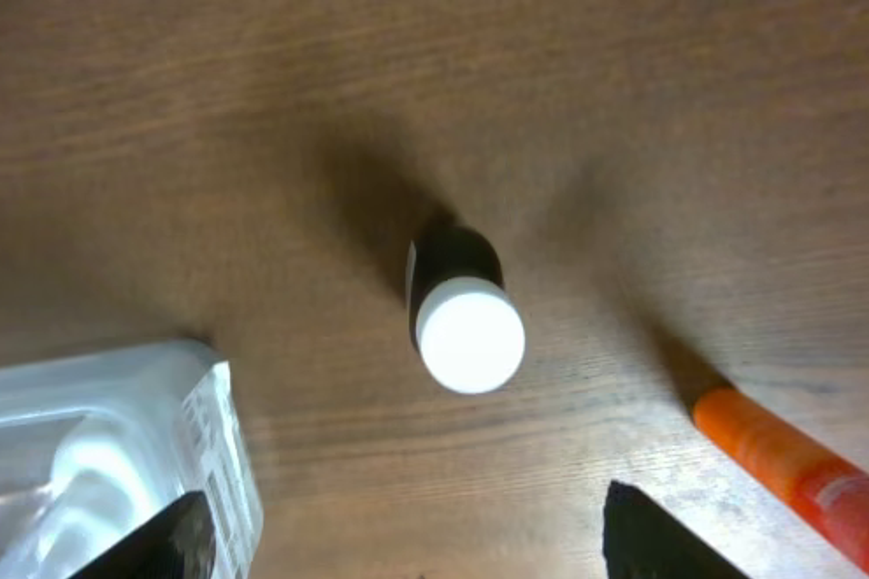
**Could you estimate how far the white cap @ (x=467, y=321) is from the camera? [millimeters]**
Approximately 163mm

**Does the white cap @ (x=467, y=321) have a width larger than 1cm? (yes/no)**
Yes

